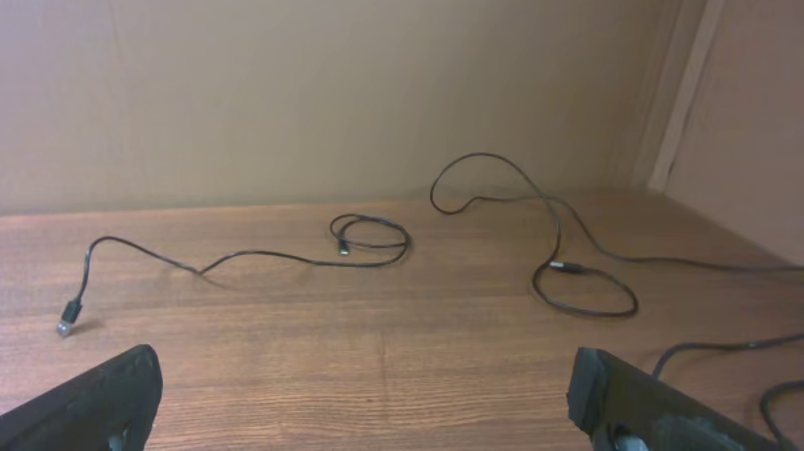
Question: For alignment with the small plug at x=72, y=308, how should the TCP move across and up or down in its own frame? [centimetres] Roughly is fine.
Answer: left 27 / down 17

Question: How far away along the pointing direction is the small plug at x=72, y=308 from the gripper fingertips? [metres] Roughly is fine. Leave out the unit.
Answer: 0.24

